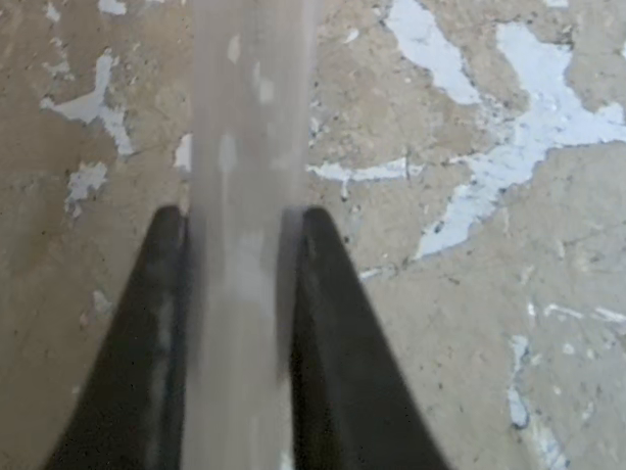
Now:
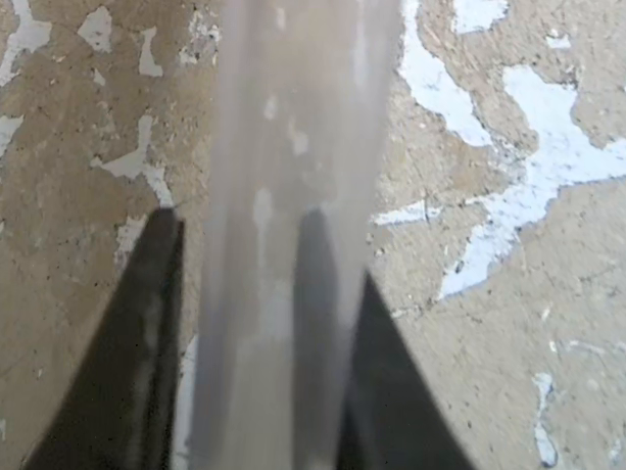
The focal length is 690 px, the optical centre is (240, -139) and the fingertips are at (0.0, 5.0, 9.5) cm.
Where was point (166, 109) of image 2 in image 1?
[129, 50]
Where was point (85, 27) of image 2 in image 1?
out of view
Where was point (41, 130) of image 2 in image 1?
out of view
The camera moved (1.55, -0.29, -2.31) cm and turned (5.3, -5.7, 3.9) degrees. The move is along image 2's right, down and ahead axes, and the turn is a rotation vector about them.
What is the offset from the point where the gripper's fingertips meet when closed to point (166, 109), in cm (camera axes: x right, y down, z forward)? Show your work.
Same point in image 1: (129, 50)
Lens distortion: small
With the camera's turn undone = (129, 50) rotated by (-5.3, 5.7, -3.9) degrees = (212, 123)
Shift in x = 212 - 166 = 46 px
Pixels from centre = 212 - 240 = -28 px
Depth = (focal length * move right - pixels from centre * move ahead) / shift = (690 * 1.55 - (-28) * (-2.31)) / 46 = (1069.5 - 64.68) / 46 = 1004.82 / 46 = 21.8 cm
Right of the camera ~ -2.3 cm
Down from the camera ~ 7.3 cm
From the fingertips = (right, down, depth) - fingertips = (-2.3, 7.3, 21.8) - (0.0, 5.0, 9.5) = (-2.3, 2.3, 12.3) cm
Would closing now pinch that exact spot? no
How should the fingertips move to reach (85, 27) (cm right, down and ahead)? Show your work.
Same point in image 1: out of view, so can't triangulate
Estimated depth ~ 24.8 cm
Right of the camera ~ -5.6 cm
Down from the camera ~ 5.6 cm
From the fingertips = (right, down, depth) - fingertips = (-5.6, 5.6, 24.8) - (0.0, 5.0, 9.5) = (-5.6, 0.6, 15.3) cm
Would closing now pinch that exact spot? no
